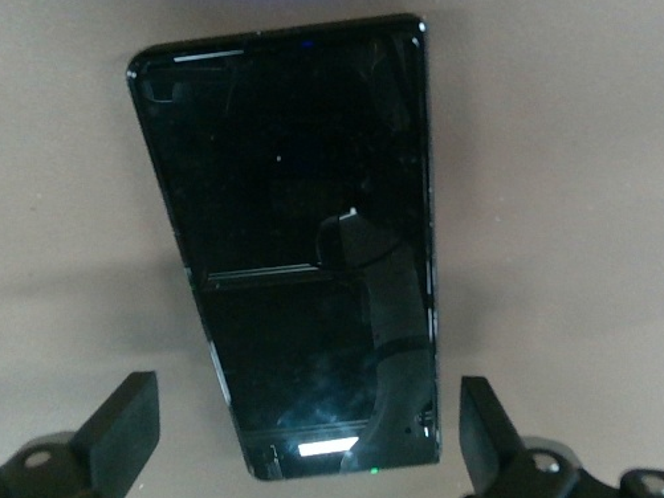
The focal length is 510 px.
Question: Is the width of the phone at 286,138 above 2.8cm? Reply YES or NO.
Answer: YES.

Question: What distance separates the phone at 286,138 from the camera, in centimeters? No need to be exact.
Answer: 13cm.

